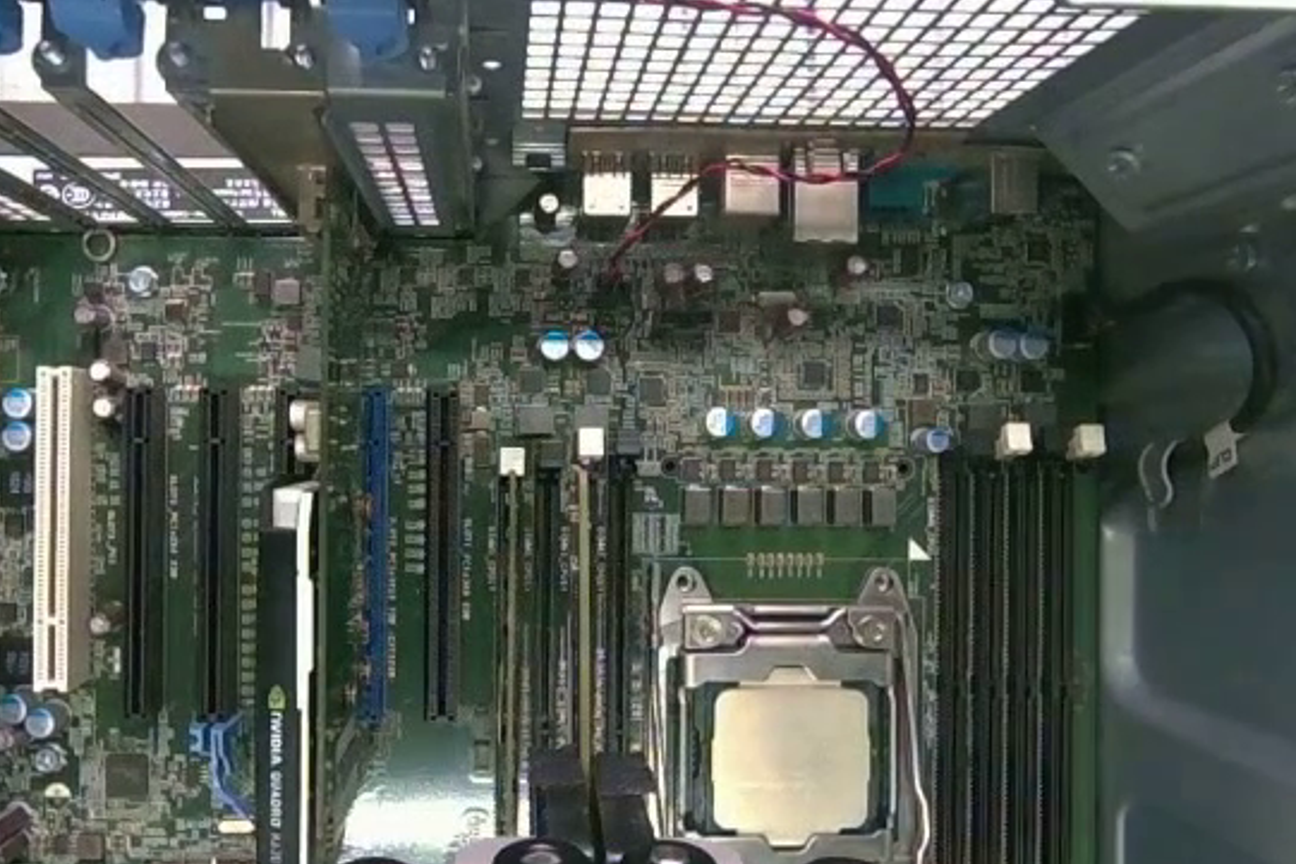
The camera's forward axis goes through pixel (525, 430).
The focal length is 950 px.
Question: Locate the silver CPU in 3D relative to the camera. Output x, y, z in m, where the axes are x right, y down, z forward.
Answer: (0.074, 0.091, 0.258)

